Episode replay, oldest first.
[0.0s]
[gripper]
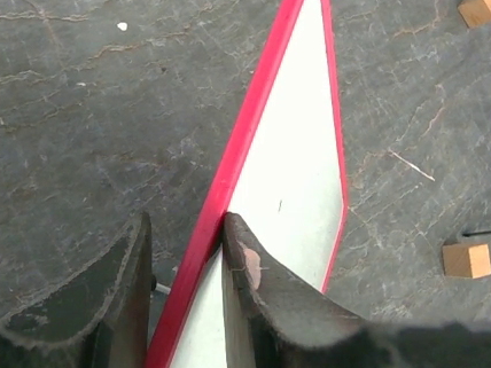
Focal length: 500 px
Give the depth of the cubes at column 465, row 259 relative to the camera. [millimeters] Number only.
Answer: 494
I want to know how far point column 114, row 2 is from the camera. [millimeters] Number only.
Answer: 344
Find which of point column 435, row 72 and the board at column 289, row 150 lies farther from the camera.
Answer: point column 435, row 72
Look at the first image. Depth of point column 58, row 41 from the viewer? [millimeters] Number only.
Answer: 320
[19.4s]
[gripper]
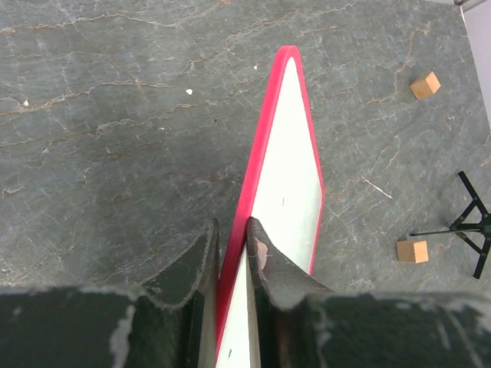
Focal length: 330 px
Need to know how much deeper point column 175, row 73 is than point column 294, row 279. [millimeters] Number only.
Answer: 280
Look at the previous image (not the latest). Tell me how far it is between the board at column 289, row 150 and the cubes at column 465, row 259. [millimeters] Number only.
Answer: 365
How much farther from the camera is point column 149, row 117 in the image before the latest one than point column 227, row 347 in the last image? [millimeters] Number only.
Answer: 213
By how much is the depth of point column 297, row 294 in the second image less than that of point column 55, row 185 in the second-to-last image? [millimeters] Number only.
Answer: 242
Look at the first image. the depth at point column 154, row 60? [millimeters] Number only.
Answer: 358
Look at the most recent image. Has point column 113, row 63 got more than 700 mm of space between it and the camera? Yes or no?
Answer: no
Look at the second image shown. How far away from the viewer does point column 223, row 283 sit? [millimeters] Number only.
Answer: 133
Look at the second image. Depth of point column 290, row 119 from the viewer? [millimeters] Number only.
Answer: 190
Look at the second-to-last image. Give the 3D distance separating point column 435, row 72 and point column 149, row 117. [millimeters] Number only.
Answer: 329
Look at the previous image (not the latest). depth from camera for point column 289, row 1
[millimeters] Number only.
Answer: 164
